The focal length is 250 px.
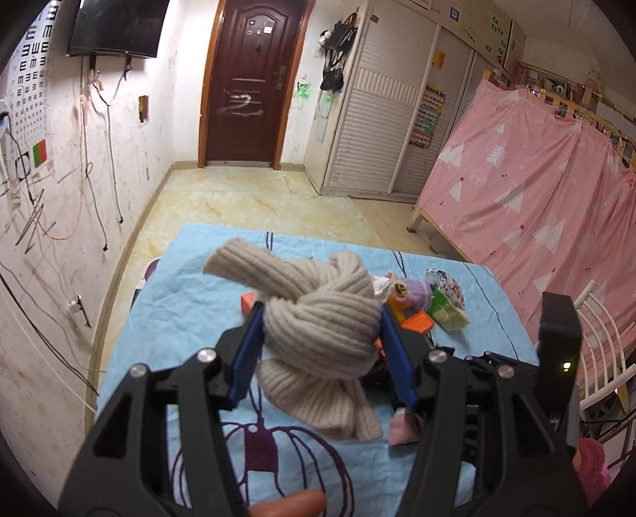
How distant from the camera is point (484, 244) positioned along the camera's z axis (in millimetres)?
1383

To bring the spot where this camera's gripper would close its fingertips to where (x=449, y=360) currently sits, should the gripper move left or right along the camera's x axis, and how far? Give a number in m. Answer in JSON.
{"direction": "right", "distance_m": 0.045}

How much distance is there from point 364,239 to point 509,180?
1.17 meters

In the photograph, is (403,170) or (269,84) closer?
(269,84)

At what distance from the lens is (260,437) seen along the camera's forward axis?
0.495ft

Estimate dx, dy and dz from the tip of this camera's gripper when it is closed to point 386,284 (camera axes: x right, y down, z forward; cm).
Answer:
(6.9, 0.1, 12.4)

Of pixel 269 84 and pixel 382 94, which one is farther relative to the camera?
pixel 269 84

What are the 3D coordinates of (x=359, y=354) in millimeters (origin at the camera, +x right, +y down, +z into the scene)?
(16, 45, 101)

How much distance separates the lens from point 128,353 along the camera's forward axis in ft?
0.55

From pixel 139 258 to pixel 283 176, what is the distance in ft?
5.46

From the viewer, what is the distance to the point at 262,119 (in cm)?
220.1

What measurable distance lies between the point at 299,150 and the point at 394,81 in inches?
50.26

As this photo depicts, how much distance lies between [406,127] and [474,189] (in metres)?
0.98

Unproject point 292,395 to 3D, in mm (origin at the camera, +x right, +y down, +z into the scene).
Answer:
(-14, 69, 103)

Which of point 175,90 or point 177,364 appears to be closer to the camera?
point 177,364

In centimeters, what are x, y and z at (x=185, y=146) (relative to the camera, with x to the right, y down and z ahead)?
(-141.1, -108.3, 207.9)

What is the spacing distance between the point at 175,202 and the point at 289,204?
3.179ft

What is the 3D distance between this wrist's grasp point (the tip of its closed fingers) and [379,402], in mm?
139

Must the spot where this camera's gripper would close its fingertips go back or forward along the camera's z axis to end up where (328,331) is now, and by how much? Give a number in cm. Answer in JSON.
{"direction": "back", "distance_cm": 3.0}

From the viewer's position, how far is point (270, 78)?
1938 millimetres

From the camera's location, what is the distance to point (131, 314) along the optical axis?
0.649ft

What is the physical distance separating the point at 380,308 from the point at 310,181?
2.46m

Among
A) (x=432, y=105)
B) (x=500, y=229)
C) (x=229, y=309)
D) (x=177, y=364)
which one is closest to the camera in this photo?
(x=177, y=364)

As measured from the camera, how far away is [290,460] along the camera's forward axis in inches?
5.50

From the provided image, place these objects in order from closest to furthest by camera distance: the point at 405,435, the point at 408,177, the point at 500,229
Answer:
the point at 405,435 → the point at 500,229 → the point at 408,177

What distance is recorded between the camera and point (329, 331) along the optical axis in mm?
100

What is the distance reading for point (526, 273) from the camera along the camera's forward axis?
42.75 inches
